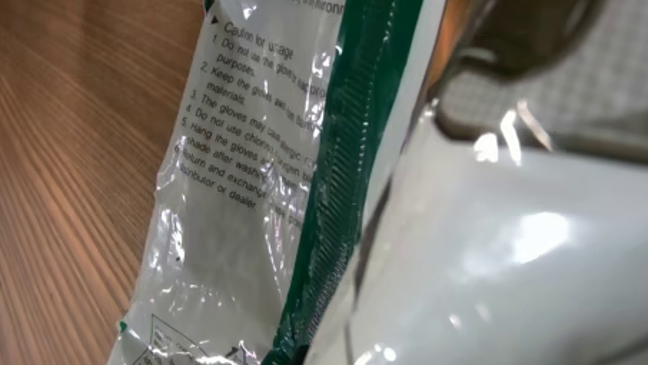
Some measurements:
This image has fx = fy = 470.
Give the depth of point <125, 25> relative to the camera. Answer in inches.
7.2 inches
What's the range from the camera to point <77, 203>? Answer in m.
0.202 metres
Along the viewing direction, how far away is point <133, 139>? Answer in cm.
17.2 centimetres
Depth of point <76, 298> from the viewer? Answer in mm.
197 millimetres
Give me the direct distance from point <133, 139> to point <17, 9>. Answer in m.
0.174 metres
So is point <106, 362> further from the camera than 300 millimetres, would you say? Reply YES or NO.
NO
